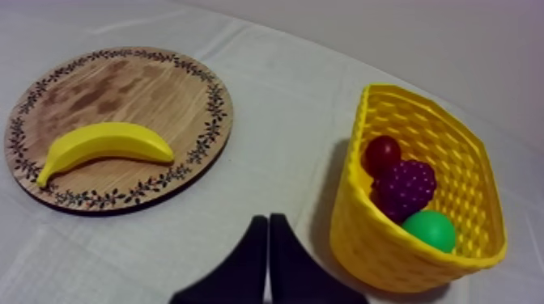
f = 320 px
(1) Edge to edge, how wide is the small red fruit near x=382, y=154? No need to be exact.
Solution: About 5 cm.
